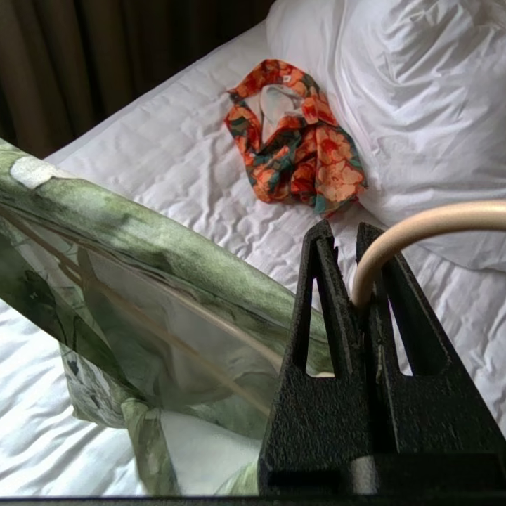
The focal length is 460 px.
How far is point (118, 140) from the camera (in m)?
0.98
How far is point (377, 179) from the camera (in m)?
0.95
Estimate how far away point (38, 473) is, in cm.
62.6
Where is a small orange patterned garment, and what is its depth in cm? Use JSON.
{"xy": [296, 146], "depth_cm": 93.9}
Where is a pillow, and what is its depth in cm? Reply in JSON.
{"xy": [468, 85], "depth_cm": 85.2}
